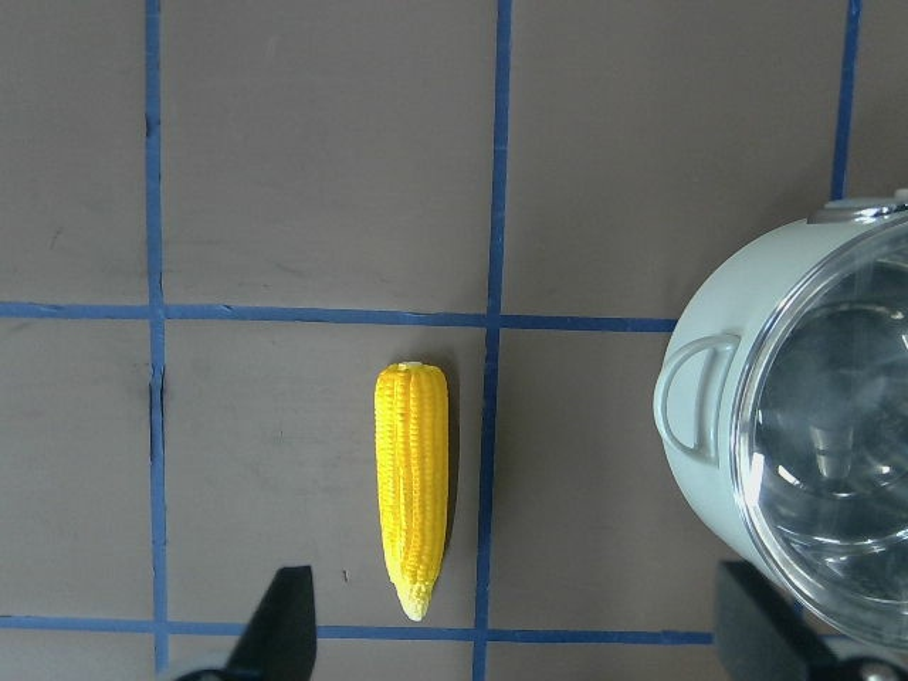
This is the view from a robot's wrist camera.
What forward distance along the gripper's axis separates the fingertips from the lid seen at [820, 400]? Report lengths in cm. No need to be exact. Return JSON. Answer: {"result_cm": 27}
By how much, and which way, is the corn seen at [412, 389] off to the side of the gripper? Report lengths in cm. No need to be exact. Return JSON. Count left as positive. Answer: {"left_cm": 4}
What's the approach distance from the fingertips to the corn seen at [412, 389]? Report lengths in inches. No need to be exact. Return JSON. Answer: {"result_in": 11}
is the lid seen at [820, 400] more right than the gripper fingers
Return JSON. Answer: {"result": true}
